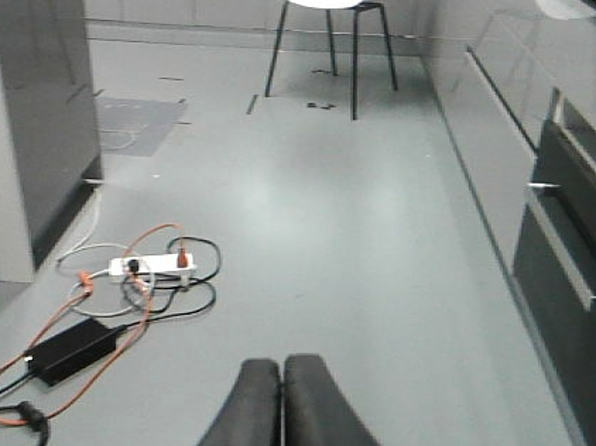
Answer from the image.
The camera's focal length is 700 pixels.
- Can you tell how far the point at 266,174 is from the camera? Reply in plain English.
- That's 7.9 ft.
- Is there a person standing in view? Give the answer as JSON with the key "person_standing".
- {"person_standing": "no"}
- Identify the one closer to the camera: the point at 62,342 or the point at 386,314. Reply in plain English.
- I'd say the point at 62,342.
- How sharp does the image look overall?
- Slightly soft and grainy
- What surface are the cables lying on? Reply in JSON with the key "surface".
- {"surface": "smooth grey floor"}
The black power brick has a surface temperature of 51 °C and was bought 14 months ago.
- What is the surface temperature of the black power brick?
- The black power brick's surface temperature is 51 °C.
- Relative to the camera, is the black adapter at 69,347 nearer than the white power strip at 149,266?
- yes
